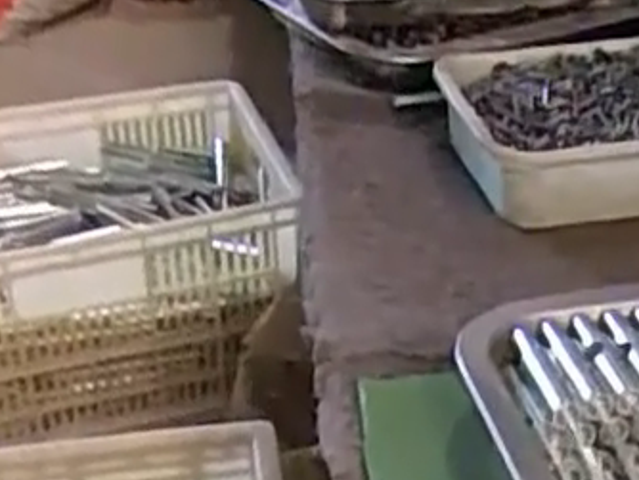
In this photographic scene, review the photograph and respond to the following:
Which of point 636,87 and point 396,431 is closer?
point 396,431

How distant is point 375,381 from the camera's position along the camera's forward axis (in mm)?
484

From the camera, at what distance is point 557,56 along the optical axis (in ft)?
2.156

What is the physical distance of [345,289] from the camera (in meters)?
0.553

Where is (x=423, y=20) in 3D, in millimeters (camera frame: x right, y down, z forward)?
(61, -128, 722)

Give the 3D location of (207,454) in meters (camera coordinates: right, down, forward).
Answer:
(-0.078, 0.150, 0.860)

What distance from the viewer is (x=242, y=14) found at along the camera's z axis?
5.655ft

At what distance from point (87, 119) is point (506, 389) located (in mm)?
1025

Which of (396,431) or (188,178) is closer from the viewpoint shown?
(396,431)

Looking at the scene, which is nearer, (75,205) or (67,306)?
(67,306)

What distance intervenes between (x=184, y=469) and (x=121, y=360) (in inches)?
15.30

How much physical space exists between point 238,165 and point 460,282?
32.82 inches

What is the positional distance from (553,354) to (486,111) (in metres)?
0.197

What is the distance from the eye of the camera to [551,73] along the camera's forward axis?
0.647m

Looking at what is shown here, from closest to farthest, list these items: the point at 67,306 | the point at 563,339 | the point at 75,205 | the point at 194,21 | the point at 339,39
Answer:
the point at 563,339 → the point at 339,39 → the point at 67,306 → the point at 75,205 → the point at 194,21

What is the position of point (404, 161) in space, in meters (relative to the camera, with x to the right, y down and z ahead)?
(0.044, -0.040, 0.634)

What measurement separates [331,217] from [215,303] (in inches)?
25.87

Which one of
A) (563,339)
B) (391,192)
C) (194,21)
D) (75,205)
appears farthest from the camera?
(194,21)

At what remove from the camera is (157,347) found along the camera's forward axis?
1.247 m

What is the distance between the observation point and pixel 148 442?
856mm

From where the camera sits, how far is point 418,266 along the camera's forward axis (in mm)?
553

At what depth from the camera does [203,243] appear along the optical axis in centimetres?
121.9

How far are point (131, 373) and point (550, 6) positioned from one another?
2.210ft
